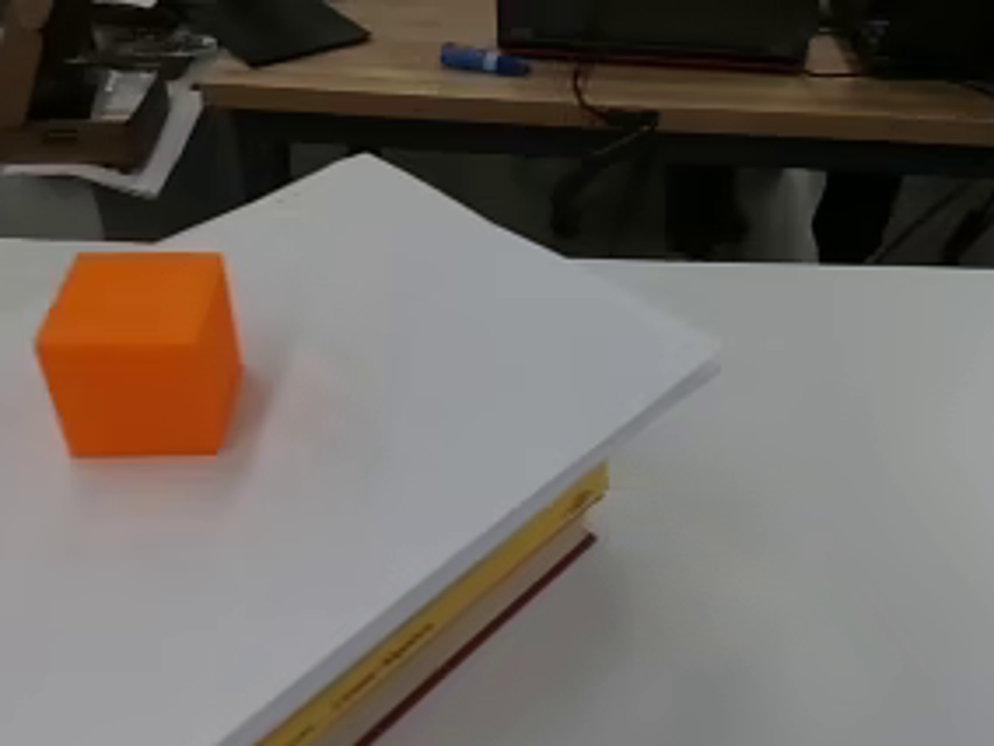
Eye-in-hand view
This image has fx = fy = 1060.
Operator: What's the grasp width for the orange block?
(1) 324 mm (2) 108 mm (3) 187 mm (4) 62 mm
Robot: 4
